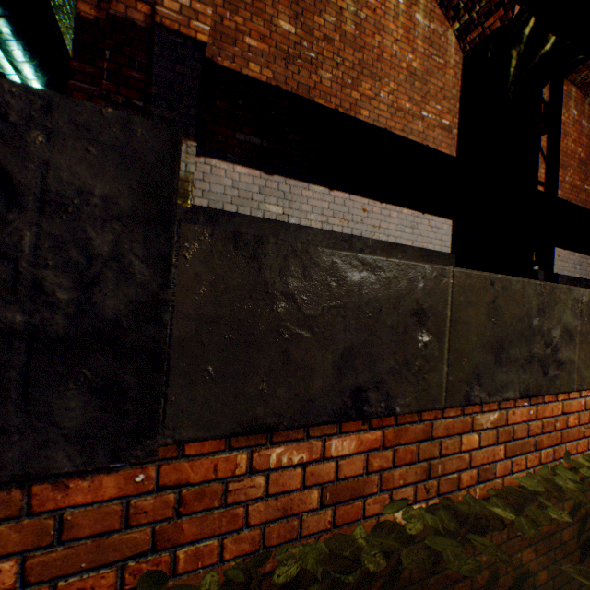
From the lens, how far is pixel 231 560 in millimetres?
1065

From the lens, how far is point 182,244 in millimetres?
922

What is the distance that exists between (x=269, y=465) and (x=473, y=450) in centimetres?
121

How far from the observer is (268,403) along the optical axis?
105 cm

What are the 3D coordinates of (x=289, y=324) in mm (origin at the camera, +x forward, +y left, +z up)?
(1078, 19, -109)

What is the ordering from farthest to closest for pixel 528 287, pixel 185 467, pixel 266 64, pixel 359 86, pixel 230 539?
pixel 359 86 > pixel 266 64 > pixel 528 287 > pixel 230 539 > pixel 185 467

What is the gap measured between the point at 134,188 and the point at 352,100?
4.06m

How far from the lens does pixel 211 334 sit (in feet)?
3.15

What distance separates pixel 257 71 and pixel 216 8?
0.71m

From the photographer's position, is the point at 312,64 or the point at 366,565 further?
the point at 312,64

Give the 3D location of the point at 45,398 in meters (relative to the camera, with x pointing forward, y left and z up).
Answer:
(0.76, 0.64, -0.27)

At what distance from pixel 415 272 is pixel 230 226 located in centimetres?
232

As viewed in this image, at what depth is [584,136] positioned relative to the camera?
657 cm

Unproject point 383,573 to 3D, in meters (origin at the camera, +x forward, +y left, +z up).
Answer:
(1.36, -0.41, -1.29)

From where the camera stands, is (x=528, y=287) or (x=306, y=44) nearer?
(x=528, y=287)

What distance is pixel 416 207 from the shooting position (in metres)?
4.46

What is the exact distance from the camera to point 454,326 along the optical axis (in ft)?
4.76

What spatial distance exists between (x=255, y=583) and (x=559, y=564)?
2.34m

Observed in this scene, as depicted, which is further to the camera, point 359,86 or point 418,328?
point 359,86

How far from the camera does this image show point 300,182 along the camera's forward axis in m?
3.64

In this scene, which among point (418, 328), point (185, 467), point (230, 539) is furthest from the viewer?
point (418, 328)

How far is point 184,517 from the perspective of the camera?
1.00 m

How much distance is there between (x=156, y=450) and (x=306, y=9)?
4.90 metres
